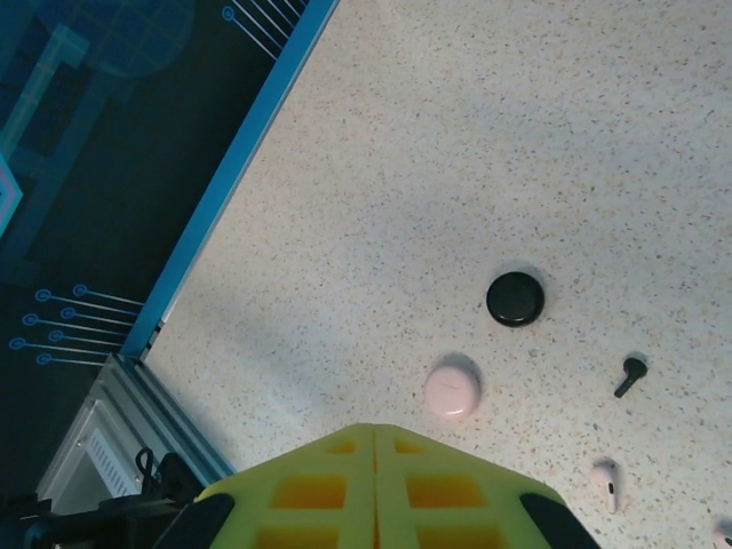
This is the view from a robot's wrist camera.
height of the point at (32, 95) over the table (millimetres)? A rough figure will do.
It's 232 mm up.
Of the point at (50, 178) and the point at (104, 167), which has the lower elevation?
It's the point at (104, 167).
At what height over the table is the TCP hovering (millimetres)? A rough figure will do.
The drop is 318 mm.
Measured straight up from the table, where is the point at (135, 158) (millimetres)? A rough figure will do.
Its height is 105 mm.
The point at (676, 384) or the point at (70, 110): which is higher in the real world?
The point at (70, 110) is higher.
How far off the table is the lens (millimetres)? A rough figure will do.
It's 404 mm up.
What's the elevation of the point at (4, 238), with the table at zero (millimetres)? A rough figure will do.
It's 193 mm up.
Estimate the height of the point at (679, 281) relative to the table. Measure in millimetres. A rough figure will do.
Its height is 0 mm.
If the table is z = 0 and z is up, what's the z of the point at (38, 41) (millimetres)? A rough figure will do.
Its height is 249 mm.
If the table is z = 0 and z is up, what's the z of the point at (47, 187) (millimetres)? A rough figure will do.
Its height is 180 mm.
